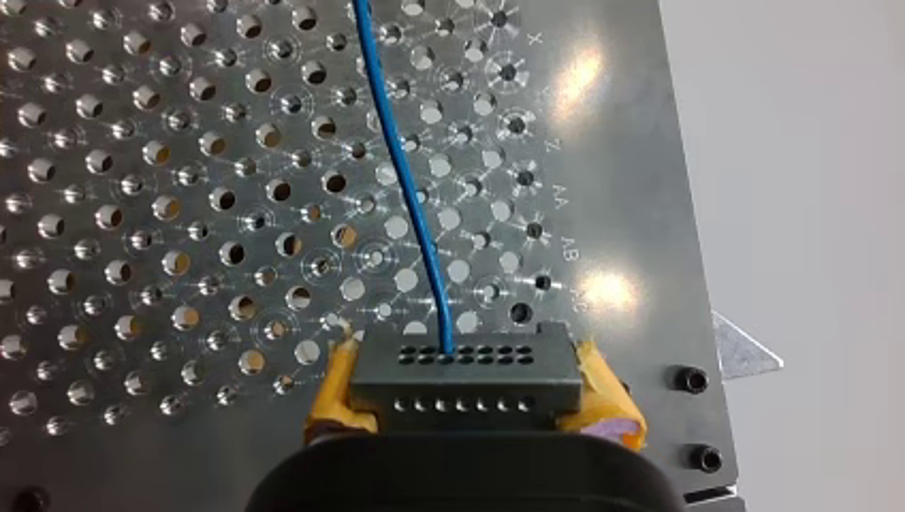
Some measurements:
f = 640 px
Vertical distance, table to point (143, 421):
0 cm
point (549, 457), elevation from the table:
16 cm
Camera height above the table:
24 cm
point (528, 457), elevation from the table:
16 cm
